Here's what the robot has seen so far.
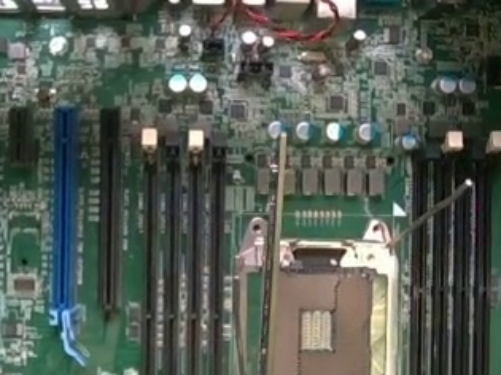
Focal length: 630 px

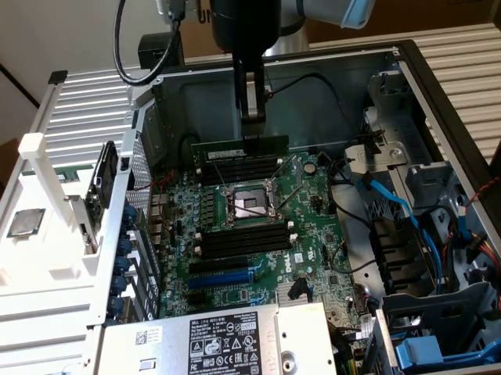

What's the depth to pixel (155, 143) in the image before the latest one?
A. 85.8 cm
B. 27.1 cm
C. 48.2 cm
B
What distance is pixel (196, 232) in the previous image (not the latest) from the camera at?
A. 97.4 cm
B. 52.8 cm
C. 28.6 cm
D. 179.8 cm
C
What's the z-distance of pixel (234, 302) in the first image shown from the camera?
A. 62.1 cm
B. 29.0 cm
B
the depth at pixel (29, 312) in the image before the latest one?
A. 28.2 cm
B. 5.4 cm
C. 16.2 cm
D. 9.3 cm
A
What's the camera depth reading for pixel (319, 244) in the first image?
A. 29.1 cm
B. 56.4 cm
A
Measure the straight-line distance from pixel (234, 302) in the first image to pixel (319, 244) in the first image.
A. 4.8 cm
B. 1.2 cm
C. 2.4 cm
A
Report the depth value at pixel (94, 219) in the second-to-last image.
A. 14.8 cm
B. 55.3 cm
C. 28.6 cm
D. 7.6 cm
C
